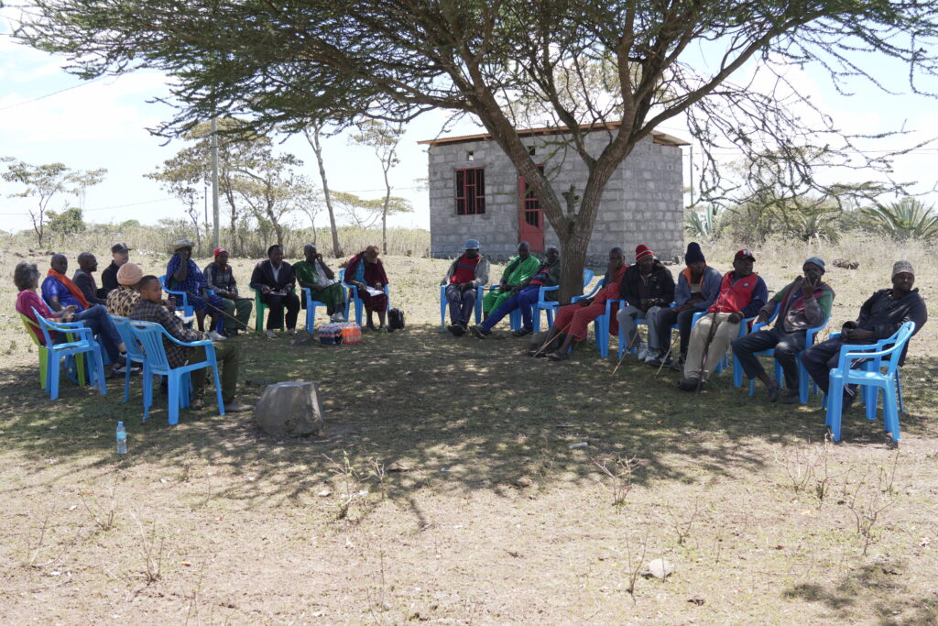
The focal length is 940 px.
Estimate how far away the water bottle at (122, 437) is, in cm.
640.0
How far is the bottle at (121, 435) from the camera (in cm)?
640.0
